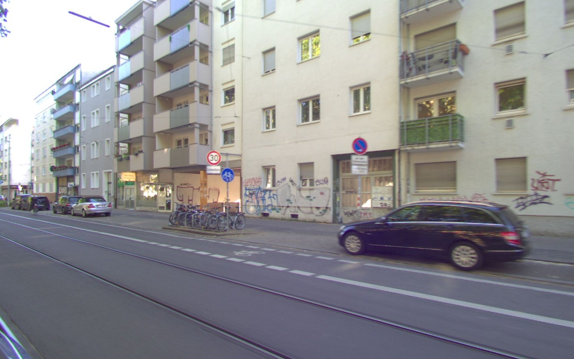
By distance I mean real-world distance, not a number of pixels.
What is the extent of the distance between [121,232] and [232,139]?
1040 centimetres

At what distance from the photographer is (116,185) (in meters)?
34.4

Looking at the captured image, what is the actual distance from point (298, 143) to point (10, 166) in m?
77.1

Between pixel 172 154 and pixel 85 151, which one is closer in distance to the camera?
pixel 172 154

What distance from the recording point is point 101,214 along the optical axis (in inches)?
926

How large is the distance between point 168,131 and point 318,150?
13.9 m

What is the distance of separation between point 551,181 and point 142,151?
2681 cm

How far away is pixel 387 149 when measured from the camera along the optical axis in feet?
49.2

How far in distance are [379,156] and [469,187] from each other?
4.01 meters

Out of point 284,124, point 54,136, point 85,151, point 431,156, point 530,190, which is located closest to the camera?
point 530,190

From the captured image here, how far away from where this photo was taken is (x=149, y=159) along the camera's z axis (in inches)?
1114

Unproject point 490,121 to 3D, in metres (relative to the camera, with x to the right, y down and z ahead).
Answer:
(7.58, -2.09, 12.61)

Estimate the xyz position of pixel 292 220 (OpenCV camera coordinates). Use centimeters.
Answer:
(31, 223, 1848)

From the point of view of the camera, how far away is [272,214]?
64.2ft

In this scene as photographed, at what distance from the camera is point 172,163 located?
2458 centimetres

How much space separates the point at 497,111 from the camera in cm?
1266

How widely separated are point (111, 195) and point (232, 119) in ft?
65.5

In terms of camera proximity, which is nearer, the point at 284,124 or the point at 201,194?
the point at 284,124

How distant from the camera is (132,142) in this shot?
31.4 metres

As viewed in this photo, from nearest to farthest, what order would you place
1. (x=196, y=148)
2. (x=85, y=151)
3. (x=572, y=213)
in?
(x=572, y=213)
(x=196, y=148)
(x=85, y=151)

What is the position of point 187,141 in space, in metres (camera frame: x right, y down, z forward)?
(-7.69, -2.85, 25.85)

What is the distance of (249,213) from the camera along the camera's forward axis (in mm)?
20858

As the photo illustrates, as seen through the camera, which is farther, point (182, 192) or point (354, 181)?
point (182, 192)
